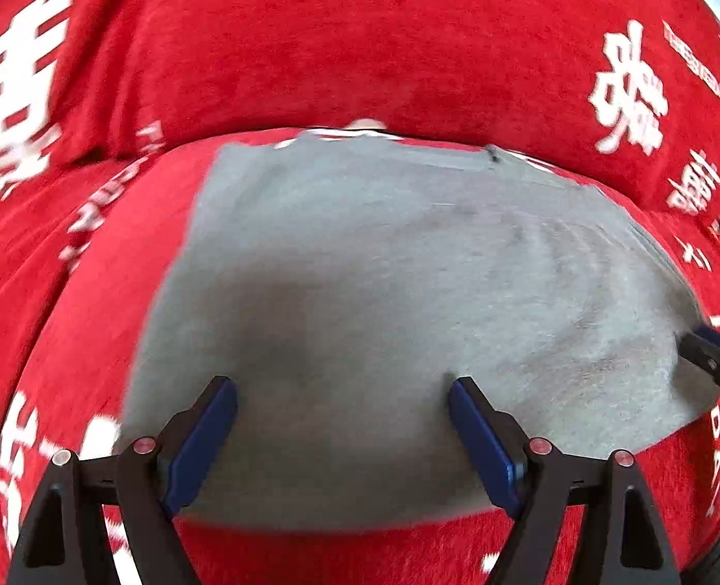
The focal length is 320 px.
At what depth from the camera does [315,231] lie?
0.170 metres

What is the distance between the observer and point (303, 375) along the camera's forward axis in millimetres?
119

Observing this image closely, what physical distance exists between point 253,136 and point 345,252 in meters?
0.214

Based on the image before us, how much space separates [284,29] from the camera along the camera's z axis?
0.204 metres

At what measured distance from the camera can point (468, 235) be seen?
0.604 ft

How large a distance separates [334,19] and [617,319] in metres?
0.316

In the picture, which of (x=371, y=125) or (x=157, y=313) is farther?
(x=371, y=125)

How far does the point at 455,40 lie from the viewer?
21.6 centimetres

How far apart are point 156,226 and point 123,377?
12.3 centimetres

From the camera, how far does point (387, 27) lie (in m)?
0.209

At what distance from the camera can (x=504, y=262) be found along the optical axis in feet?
0.570

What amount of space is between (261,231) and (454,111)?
24.7 centimetres

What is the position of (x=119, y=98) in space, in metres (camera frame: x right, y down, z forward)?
(-0.260, -0.217, 0.228)

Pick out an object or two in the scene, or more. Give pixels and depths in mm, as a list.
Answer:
- grey cloth (364, 277): 152 mm
- grey garment (390, 313): 141 mm
- red plush cover (339, 45): 221 mm

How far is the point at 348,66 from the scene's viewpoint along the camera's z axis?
23.9 cm

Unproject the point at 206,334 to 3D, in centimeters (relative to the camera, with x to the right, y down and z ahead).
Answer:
(-6.1, 1.7, 11.7)

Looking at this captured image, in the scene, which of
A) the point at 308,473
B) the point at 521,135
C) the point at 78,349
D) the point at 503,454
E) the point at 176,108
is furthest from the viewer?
the point at 521,135

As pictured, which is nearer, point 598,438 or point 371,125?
point 598,438
